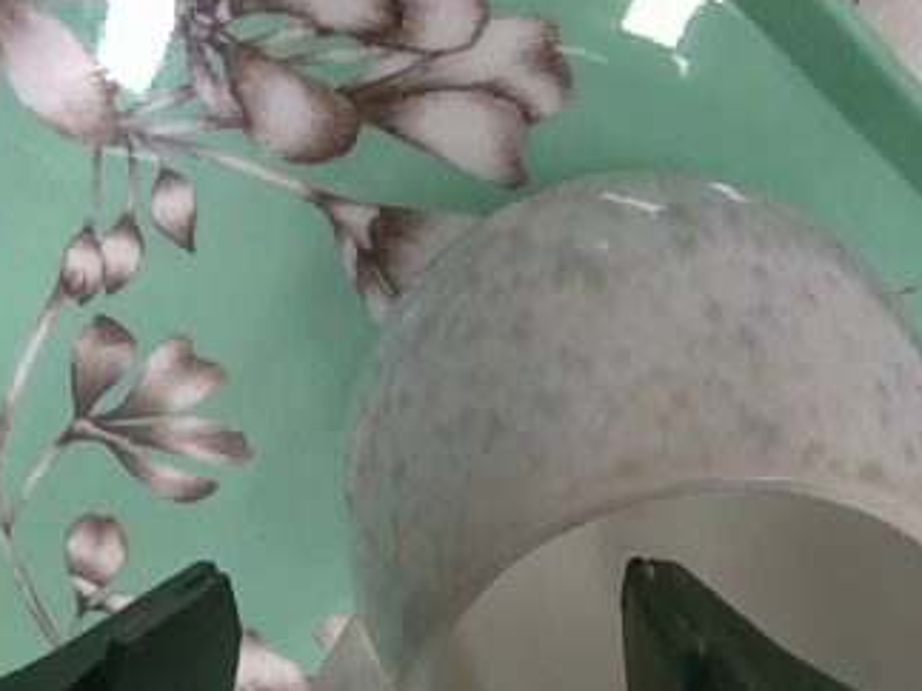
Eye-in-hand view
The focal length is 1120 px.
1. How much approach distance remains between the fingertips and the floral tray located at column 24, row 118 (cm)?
7.8 centimetres
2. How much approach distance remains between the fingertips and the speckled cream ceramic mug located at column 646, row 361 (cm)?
1.3 centimetres
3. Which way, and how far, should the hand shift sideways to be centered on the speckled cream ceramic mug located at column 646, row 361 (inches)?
right 1.1 inches
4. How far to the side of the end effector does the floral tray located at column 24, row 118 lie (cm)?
left 6.8 centimetres
